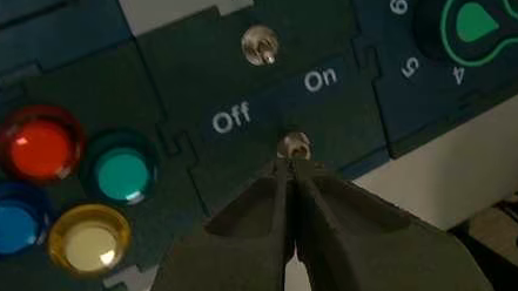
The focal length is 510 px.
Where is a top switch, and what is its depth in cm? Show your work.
Position in the image: (261, 46)
Edge pixels: (260, 25), (260, 65)
Apparent size = 65 - 25 = 40 px
Real size ~ 1.8 cm
Depth = focal length * real size / apparent size = 510 * 1.8 / 40 = 22.9 cm
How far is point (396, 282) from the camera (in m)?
0.074
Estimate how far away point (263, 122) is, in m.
0.238
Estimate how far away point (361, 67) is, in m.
0.250
